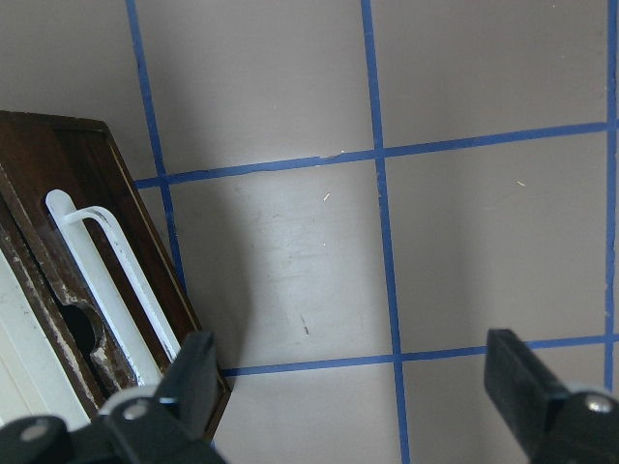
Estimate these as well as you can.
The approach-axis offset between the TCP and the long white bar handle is 0.18 m.
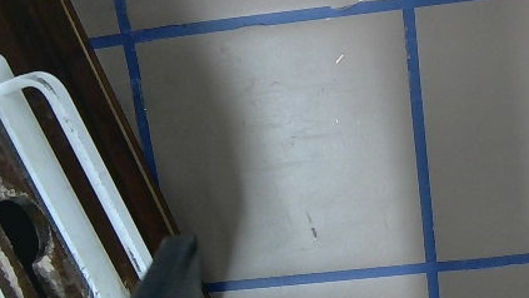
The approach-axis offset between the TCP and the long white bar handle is 0.18 m.
